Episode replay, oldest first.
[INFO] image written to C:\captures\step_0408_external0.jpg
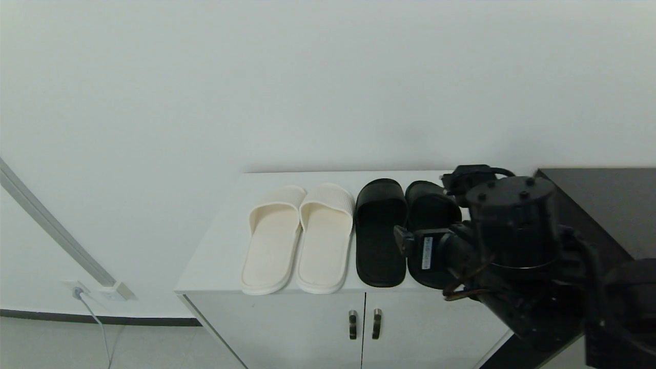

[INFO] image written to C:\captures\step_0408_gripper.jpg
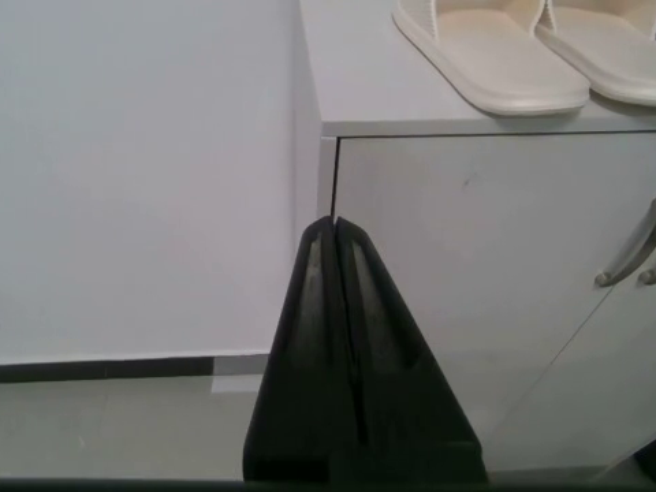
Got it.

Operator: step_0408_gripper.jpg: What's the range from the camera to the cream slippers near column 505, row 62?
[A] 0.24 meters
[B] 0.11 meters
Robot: [A] 0.24 meters
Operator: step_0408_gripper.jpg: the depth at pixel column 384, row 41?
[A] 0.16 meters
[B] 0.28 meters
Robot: [B] 0.28 meters
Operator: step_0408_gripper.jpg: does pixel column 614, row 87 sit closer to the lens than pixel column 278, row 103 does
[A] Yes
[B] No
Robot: [A] Yes
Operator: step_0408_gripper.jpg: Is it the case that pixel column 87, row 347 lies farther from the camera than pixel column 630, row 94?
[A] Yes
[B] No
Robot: [A] Yes
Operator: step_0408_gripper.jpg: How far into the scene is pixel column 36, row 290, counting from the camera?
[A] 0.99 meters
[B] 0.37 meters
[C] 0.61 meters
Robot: [C] 0.61 meters
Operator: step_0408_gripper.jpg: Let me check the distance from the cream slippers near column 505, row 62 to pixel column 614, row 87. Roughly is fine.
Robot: 0.05 meters
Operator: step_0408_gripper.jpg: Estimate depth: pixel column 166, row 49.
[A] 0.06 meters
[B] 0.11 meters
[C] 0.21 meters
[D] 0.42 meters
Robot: [D] 0.42 meters
